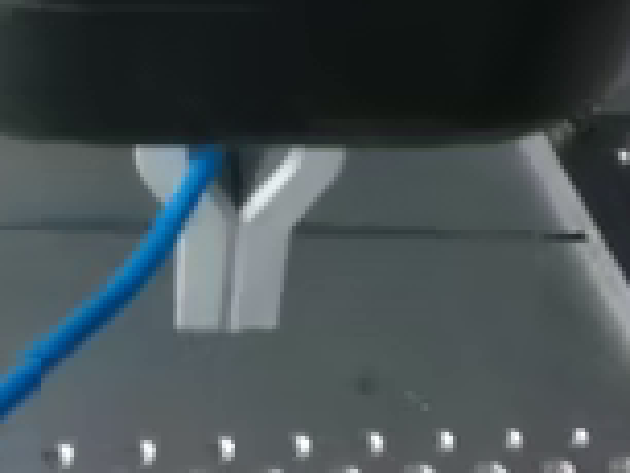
Taking depth into account, the point at column 376, row 310 and the point at column 220, row 470 are 7.4 cm apart.
Measured from the camera, the point at column 220, row 470 is 29.3 cm away.
The point at column 146, row 211 has a depth from the camera of 33.9 cm.
The point at column 319, row 380 is at a depth of 32.2 cm.
